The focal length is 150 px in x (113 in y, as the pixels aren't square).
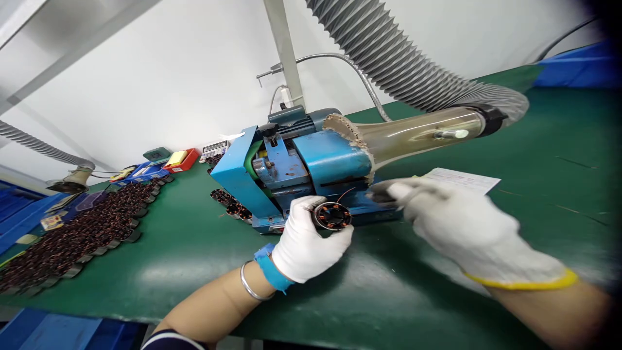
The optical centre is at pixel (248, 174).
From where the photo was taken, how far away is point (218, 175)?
0.213 m

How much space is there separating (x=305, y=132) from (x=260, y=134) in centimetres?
15.8

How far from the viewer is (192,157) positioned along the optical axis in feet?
2.790

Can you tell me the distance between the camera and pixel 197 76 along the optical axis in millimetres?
1095

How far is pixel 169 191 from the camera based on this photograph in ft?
2.468

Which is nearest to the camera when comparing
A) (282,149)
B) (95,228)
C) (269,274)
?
(269,274)

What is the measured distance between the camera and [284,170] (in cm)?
24.5

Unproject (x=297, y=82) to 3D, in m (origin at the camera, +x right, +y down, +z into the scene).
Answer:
(0.165, -0.417, 0.521)

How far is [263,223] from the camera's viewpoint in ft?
1.025

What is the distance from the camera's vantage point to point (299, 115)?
1.309ft

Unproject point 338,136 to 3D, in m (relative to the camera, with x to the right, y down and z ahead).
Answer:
(0.145, -0.082, 0.249)

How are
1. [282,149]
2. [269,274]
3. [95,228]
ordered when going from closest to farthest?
1. [269,274]
2. [282,149]
3. [95,228]

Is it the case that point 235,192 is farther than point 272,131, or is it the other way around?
point 272,131

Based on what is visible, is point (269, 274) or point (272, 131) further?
point (272, 131)

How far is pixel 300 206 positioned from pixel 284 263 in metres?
0.098

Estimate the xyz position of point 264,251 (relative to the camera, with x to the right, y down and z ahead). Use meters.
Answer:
(0.023, 0.149, 0.225)

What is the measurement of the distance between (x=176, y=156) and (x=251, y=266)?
80.8cm

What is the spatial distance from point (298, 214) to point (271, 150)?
0.169 metres

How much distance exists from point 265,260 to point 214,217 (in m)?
0.473

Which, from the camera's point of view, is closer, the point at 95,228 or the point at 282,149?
the point at 282,149

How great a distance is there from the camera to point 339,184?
9.13 inches

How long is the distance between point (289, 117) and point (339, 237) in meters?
0.367

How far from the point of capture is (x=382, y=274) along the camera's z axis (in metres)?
0.303
